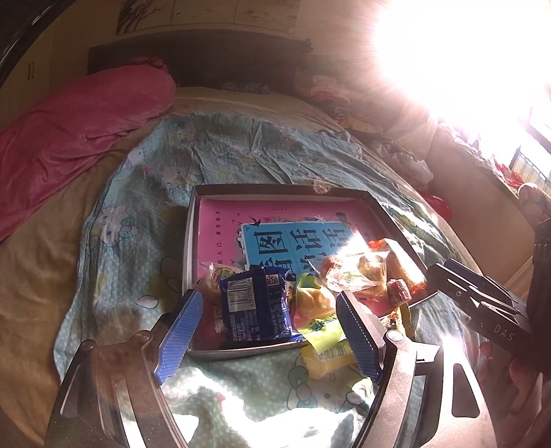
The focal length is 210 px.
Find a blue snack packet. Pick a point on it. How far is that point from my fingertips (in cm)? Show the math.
Where the fingertips would meet: pixel (270, 291), depth ≈ 13.1 cm
Blue snack packet: pixel (255, 308), depth ≈ 16.2 cm
Ahead = object depth - fingertip depth = 16.2 - 13.1 = 3.1 cm
Right of the fingertips ≈ -1.2 cm
Down from the fingertips ≈ 2.3 cm
Distance = √(ahead² + right² + down²) = √(3.1² + (-1.2)² + 2.3²) = 4.0 cm
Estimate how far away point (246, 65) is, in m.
1.413
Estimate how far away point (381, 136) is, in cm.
146.9
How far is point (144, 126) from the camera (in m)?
0.570
